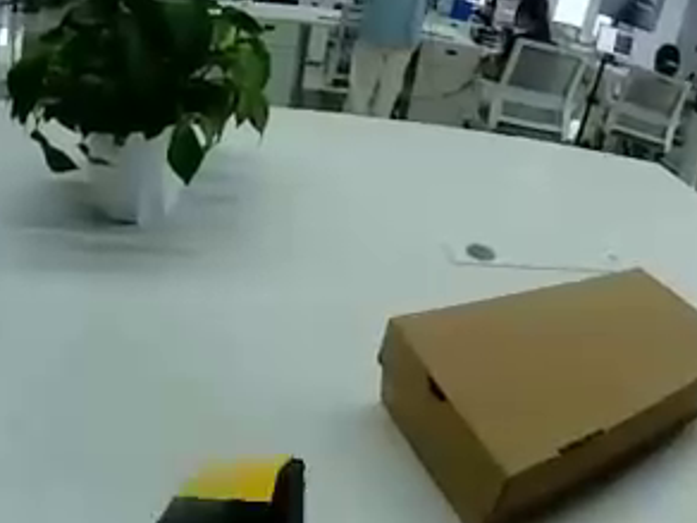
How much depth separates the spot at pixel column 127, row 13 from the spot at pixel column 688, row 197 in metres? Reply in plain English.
Roughly 0.508 m.
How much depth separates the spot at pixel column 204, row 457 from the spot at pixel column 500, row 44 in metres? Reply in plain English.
Roughly 2.598 m.
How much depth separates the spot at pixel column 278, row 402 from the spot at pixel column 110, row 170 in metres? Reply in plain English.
Roughly 0.166 m.
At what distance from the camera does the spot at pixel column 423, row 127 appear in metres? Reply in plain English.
The camera is 1.116 m from the spot at pixel column 423, row 127.
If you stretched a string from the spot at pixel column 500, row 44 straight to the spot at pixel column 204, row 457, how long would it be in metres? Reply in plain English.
About 3.208 m.
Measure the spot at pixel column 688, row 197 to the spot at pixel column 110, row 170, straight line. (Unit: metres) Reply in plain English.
About 1.161 m apart.
